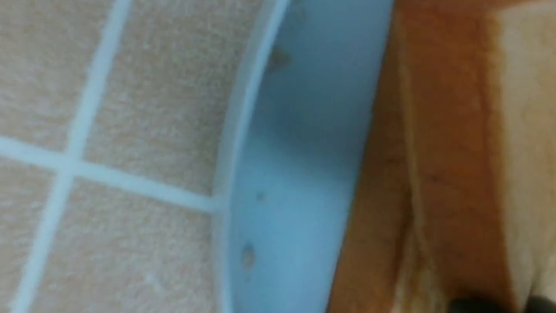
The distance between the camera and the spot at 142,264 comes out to 13.4 cm.
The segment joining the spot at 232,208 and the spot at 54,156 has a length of 3.3 cm.
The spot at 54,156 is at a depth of 12.1 cm.
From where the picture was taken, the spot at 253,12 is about 13.8 cm away.
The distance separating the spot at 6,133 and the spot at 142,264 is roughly 3.6 cm.
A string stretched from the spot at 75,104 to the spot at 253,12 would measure 4.0 cm.
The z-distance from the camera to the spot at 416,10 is 11.3 cm.
